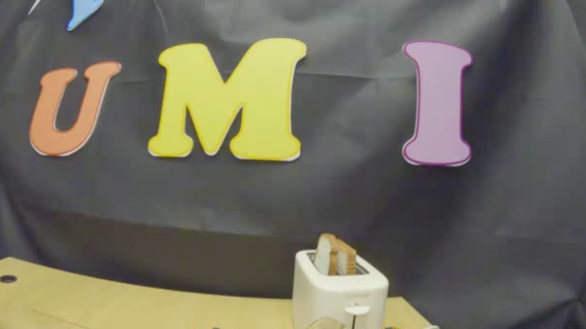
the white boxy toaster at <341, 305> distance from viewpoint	40.1 cm
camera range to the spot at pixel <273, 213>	66.3 cm
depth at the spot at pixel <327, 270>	49.3 cm
